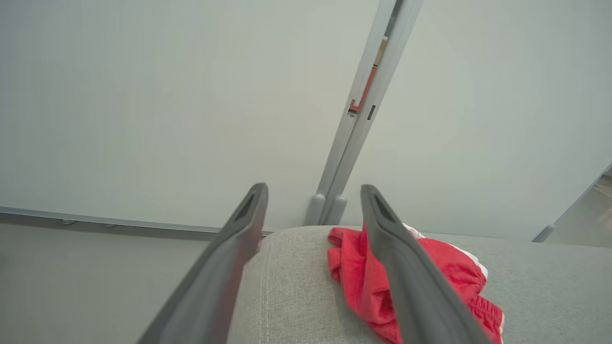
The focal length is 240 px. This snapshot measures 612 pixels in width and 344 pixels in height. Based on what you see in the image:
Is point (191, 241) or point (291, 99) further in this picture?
point (191, 241)

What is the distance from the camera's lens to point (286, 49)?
45.7 cm

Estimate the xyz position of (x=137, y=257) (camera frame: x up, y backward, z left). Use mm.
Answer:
(-228, -606, 444)

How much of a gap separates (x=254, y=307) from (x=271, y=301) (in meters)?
0.02

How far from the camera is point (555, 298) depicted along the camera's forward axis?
0.33 m

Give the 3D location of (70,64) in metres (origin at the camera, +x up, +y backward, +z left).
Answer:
(0.198, -0.409, 0.435)

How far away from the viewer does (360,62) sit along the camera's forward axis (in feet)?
1.61

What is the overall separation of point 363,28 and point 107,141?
23.09 inches

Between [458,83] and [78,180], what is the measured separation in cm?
92.0

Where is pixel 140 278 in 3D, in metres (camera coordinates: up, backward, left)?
(-0.264, -0.562, 0.406)

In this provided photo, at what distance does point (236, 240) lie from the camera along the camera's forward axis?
0.257 feet

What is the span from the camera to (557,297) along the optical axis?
332 mm

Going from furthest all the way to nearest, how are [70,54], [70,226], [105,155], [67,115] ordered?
[70,226], [105,155], [67,115], [70,54]

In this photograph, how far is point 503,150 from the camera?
0.66 meters

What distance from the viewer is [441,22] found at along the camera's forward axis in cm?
46.7

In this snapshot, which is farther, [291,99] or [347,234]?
[291,99]

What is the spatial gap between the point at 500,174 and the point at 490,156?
0.10 m

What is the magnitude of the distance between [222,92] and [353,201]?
0.45m

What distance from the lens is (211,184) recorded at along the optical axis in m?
0.59

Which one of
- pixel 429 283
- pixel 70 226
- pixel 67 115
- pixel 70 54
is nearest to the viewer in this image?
pixel 429 283

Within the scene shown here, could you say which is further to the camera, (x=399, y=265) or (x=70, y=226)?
(x=70, y=226)

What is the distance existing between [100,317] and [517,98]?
3.622ft

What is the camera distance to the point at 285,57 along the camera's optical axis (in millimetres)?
464
